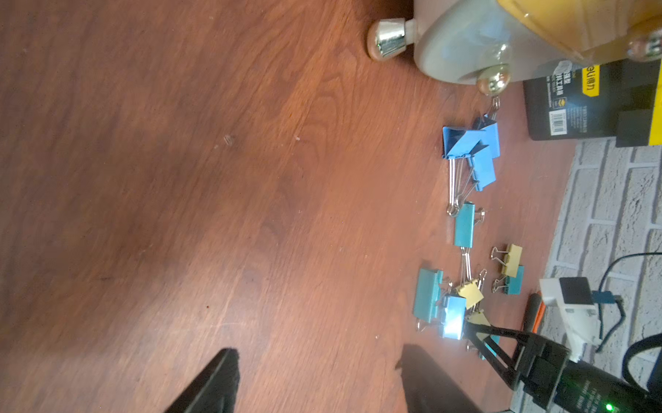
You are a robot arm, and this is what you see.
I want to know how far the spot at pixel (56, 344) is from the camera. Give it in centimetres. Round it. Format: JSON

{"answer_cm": 10}

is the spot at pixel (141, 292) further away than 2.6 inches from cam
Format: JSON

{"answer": true}

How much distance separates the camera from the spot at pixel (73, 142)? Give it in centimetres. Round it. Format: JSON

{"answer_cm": 10}

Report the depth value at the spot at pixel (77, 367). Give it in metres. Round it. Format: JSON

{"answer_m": 0.10}

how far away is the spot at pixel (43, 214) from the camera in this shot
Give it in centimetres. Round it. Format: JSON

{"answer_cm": 9}

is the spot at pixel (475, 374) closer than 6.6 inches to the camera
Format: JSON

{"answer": false}

